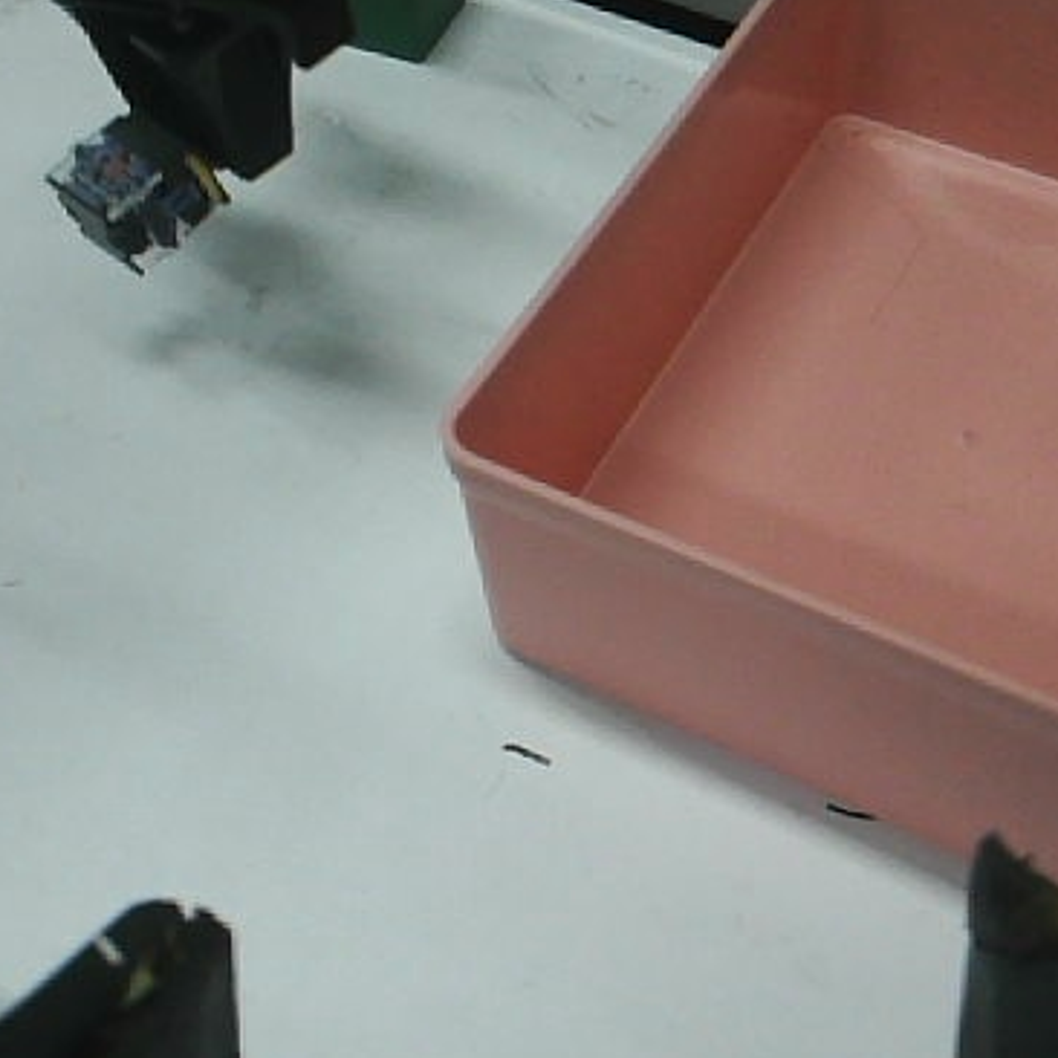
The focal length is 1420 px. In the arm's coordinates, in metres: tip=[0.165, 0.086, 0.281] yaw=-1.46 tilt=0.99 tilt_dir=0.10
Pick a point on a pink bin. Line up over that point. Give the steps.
Pink bin: pixel (964, 440)
Where the gripper would land: below the picture
Gap right in the picture ~ 0.139 m
Gap up in the picture ~ 0.295 m
Picture right, in the arm's axes = (cos(yaw), sin(yaw)) = (cos(-1.46), sin(-1.46)) = (0.111, -0.994)
Picture up, in the arm's axes = (-sin(yaw), cos(yaw)) = (0.994, 0.111)
Move = gap right * picture right + gap up * picture up = 0.139 * (0.111, -0.994) + 0.295 * (0.994, 0.111) = (0.309, -0.105) m
Target = tip + move = (0.165, 0.086) + (0.309, -0.105) = (0.474, -0.019) m
Length of the move = sqrt(0.309**2 + (-0.105)**2) = 0.326 m
Lined up already (within 0.02 m)? 0.326 >= 0.02, so no
